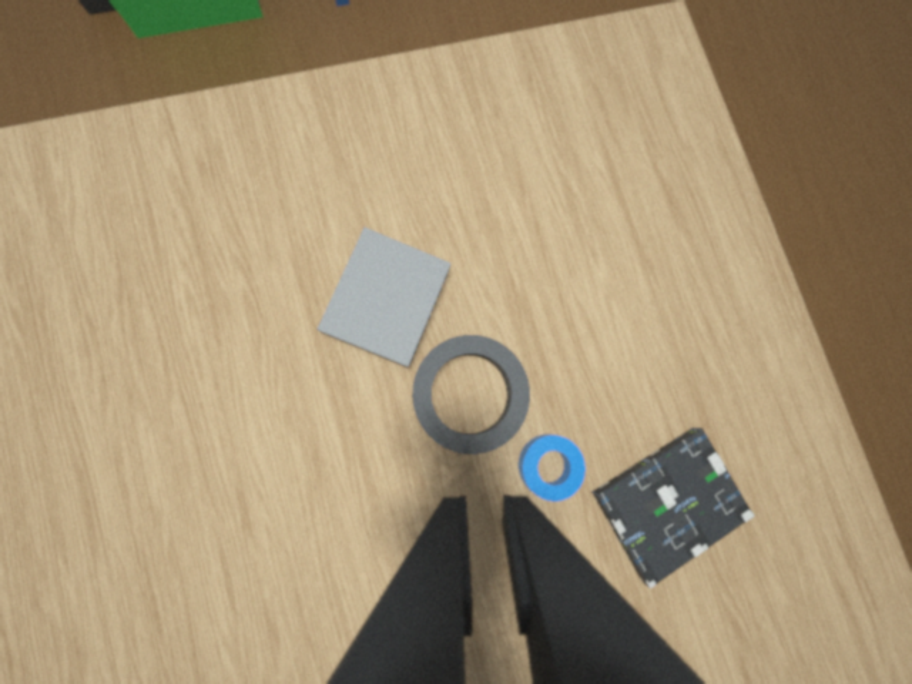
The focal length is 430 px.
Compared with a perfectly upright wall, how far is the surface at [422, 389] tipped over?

90°.

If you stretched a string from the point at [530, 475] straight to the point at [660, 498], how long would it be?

13.0 centimetres.

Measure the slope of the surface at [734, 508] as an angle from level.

0°.

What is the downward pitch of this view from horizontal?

80°.

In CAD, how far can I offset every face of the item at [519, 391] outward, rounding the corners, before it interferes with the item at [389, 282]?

0.9 centimetres.

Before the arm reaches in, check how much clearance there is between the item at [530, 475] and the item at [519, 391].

1.9 centimetres.

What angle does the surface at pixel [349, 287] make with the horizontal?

0°.

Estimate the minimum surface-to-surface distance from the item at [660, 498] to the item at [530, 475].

1.9 centimetres.

